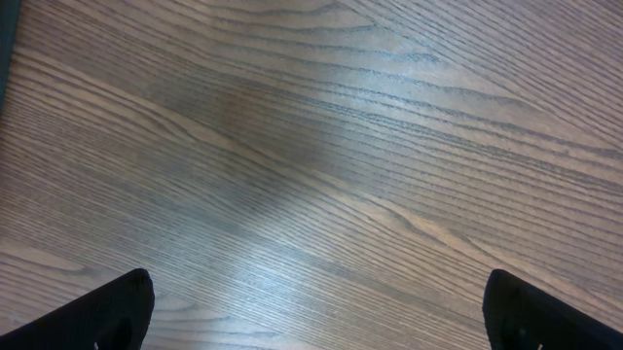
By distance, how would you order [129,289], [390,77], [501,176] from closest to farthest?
[129,289] < [390,77] < [501,176]

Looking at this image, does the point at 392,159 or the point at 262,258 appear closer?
the point at 392,159

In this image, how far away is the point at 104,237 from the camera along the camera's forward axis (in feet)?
0.892

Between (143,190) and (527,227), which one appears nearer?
(143,190)

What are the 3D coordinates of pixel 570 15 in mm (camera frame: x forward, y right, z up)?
(236, 194, 121)

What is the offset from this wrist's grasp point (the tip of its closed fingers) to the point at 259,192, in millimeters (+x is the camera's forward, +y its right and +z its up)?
(170, -43, 20)

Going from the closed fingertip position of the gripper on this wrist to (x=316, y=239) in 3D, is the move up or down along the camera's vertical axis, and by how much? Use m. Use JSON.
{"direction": "down", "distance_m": 0.023}

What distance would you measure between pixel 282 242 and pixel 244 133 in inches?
3.95

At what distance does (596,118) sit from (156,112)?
13.99 inches

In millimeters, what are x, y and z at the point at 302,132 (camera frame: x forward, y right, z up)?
(253, -8, 34)

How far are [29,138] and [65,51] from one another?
7.7cm

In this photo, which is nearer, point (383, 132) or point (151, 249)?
point (383, 132)

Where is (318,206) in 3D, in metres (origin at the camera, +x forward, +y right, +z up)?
(0.271, 0.005, -0.027)

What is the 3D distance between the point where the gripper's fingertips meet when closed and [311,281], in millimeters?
206

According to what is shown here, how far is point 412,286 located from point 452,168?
0.117m

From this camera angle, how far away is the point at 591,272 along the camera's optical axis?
0.981 feet

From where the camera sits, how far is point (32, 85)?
0.236m

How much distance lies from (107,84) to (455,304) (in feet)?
1.175

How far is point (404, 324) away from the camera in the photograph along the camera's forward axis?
12.13 inches

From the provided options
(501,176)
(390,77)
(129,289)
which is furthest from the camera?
(501,176)

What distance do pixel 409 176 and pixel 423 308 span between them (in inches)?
5.35

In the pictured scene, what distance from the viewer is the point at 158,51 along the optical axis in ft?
0.763

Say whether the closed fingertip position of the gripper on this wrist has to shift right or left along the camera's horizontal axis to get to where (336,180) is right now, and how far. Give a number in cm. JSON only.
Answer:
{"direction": "right", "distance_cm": 2.1}

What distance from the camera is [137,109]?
24.3cm

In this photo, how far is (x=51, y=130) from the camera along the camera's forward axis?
0.805 ft

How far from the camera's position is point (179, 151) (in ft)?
0.832

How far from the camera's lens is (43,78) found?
23.5 cm
